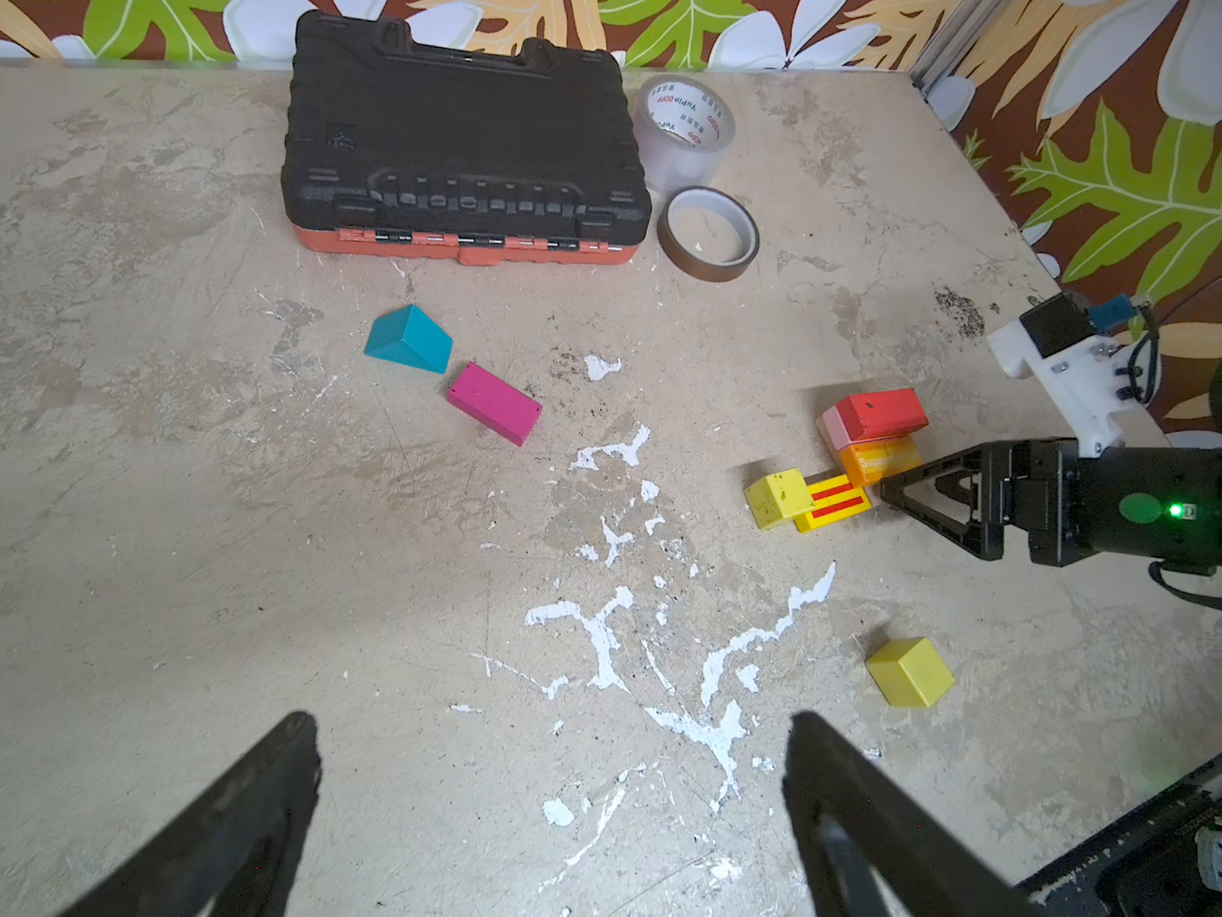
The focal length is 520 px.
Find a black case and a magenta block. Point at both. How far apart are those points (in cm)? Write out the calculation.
Black case: pixel (431, 138), depth ≈ 37.4 cm
Magenta block: pixel (482, 396), depth ≈ 35.4 cm
Difference across the image ≈ 18.1 cm
Depth difference = 37.4 − 35.4 = 2.0 cm
Straight-line distance = √(difference across the image² + depth difference²) = √(18.1² + 2.0²) = 18.2 cm
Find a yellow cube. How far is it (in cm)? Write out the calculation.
Location: (910, 670)
Edge pixels: (882, 692), (939, 655)
Span in pixels = √((939 − 882)² + (692 − 655)²) = 68 px
Actual span ≈ 4.2 cm
Distance = focal length × actual span / span in pixels = 520 × 4.2 / 68 = 32.1 cm
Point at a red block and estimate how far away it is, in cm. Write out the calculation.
Location: (879, 415)
Edge pixels: (841, 421), (921, 408)
Span in pixels = √((921 − 841)² + (421 − 408)²) = 81 px
Actual span ≈ 6.3 cm
Distance = focal length × actual span / span in pixels = 520 × 6.3 / 81 = 40.4 cm
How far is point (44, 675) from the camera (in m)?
0.263
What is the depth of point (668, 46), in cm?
58.1
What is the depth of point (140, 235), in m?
0.365
